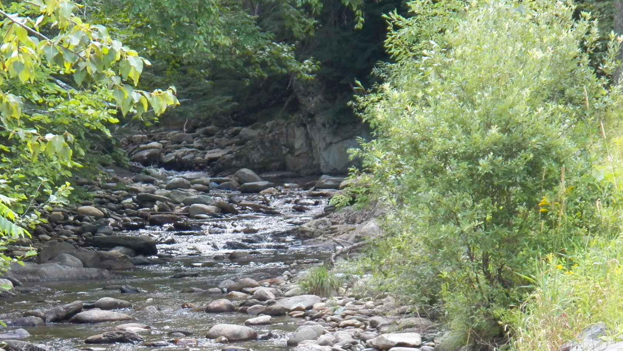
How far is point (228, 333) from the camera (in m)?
27.839
